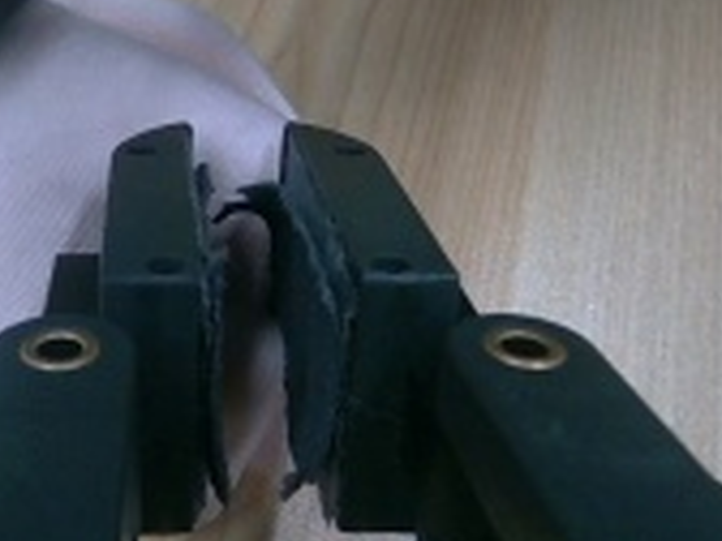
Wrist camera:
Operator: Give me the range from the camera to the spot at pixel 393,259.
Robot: About 2.8 in.
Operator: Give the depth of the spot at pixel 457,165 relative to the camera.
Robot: About 5.6 in.
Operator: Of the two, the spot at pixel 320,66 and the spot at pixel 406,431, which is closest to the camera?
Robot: The spot at pixel 406,431.
